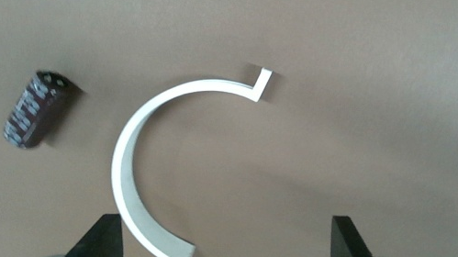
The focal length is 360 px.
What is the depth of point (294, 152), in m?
0.298
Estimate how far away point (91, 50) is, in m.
0.295
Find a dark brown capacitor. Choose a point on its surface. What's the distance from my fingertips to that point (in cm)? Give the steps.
Where the fingertips would meet: at (226, 234), depth ≈ 16.4 cm
Dark brown capacitor: at (35, 108), depth ≈ 27.9 cm
Ahead = object depth − fingertip depth = 27.9 − 16.4 = 11.5 cm
Right of the fingertips ≈ -15.8 cm
Down from the fingertips ≈ -5.6 cm
Total distance = √(ahead² + right² + down²) = √(11.5² + (-15.8)² + (-5.6)²) = 20.3 cm
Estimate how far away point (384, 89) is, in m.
0.284
